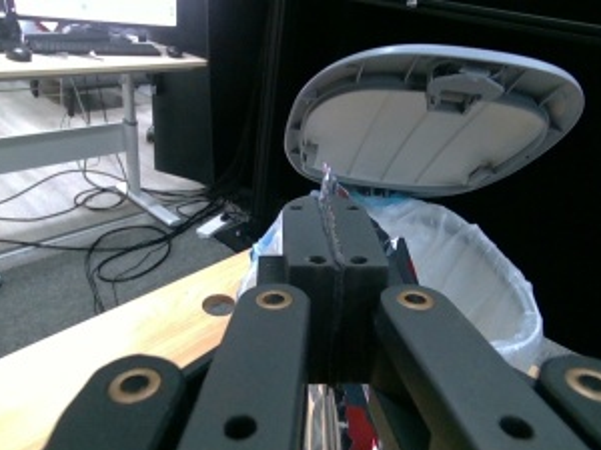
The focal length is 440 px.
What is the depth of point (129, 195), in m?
2.20
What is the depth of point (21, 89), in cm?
343.2
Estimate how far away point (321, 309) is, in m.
0.09
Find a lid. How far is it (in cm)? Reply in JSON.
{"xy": [447, 131], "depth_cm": 32.5}
